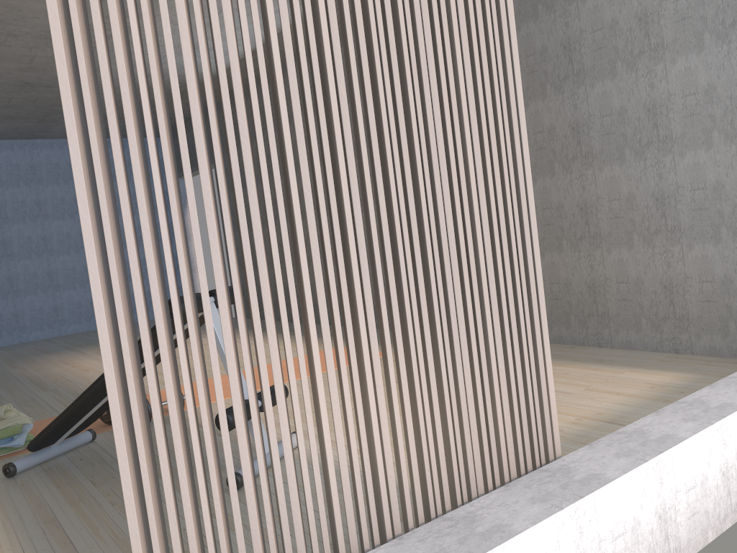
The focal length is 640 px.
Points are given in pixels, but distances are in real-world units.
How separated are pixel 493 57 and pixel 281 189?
70 cm

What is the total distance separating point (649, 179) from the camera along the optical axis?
3.62 m

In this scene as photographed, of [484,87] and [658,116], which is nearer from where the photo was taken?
[484,87]

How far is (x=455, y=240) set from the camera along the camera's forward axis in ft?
5.02

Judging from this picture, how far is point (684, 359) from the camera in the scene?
350 centimetres

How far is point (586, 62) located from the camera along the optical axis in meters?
3.84

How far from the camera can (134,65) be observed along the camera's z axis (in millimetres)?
6099

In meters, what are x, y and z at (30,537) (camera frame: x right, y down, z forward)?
(-1.18, 0.91, 2.23)

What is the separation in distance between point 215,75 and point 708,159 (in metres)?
5.11

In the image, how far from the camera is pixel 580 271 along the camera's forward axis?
4082 mm

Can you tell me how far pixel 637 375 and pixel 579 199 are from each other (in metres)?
1.23

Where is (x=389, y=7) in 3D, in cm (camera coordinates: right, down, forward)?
(5, -59, 139)

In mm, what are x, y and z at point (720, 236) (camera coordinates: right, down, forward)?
(1852, -210, 3355)

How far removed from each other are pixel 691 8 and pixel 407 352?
9.56 ft

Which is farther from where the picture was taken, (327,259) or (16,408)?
(16,408)

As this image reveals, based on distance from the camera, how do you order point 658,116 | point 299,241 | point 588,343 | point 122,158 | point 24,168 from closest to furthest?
point 122,158
point 299,241
point 658,116
point 588,343
point 24,168

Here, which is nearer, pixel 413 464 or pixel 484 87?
pixel 413 464

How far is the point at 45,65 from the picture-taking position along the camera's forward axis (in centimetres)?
577

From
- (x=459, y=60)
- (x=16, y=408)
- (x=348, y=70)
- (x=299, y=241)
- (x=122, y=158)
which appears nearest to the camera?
(x=122, y=158)

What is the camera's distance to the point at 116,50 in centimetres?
106

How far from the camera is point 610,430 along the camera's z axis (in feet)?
8.37

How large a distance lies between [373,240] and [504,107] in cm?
54

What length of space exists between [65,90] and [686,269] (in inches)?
133
